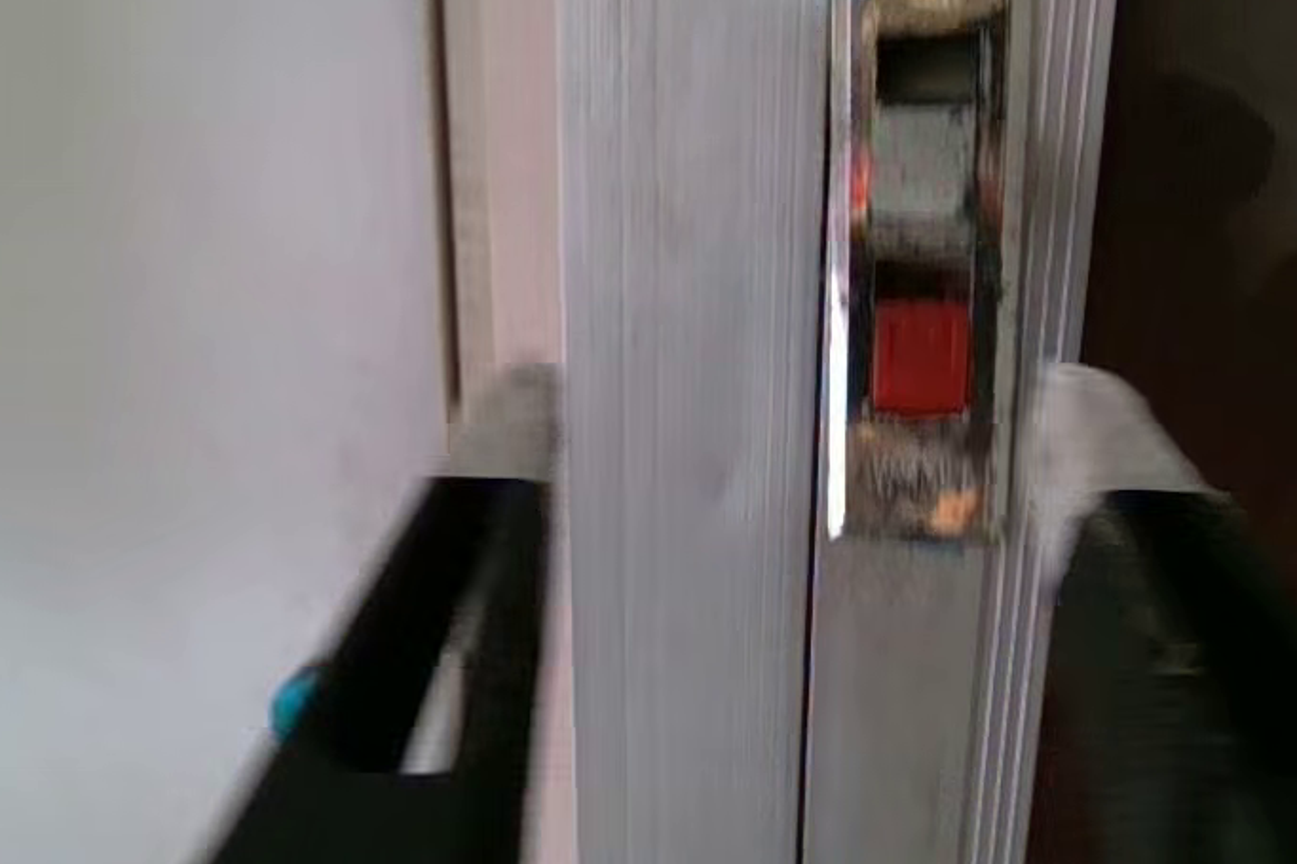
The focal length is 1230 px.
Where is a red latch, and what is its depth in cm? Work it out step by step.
Pixel: (921, 352)
Edges: (921, 299), (921, 418)
Size in the image = 418 - 299 = 119 px
Physical size ~ 1.4 cm
Distance = focal length * physical size / size in the image = 1230 * 1.4 / 119 = 14.5 cm
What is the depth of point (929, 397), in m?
0.138
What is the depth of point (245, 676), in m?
0.483
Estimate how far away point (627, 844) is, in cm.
18.6
